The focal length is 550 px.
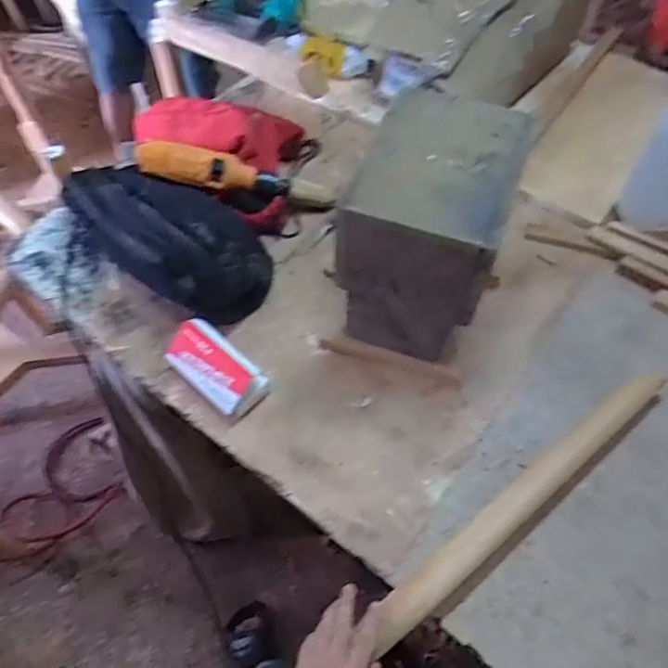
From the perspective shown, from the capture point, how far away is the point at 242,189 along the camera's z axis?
890 millimetres

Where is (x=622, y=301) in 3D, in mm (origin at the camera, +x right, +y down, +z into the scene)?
(418, -46, 798)

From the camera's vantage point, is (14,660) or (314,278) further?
(14,660)

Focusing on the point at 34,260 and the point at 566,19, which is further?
the point at 566,19

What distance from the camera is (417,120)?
0.66 meters

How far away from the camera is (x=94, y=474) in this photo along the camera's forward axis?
1.44 metres

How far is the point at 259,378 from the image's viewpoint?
720 mm

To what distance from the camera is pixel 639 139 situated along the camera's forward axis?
1025 mm

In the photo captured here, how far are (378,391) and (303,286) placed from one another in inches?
7.98

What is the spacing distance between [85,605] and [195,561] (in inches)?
10.03

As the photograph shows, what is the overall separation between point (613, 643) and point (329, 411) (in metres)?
0.41

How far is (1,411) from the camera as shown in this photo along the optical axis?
1.51 meters

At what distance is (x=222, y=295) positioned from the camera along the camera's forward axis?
75.4 centimetres

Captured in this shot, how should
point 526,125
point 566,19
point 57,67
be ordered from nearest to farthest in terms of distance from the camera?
1. point 526,125
2. point 566,19
3. point 57,67

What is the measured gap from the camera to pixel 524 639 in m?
0.59

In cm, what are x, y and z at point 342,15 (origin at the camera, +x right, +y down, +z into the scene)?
(1.9, -69.8, 120.3)

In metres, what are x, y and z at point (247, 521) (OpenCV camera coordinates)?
(-0.212, 0.459, 1.342)

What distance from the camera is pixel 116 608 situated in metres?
1.29

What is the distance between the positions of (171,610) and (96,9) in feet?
5.31

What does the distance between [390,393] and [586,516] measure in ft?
0.92

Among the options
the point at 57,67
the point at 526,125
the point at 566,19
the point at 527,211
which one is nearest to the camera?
the point at 526,125

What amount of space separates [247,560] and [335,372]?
78.5 cm

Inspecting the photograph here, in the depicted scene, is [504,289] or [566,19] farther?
[566,19]
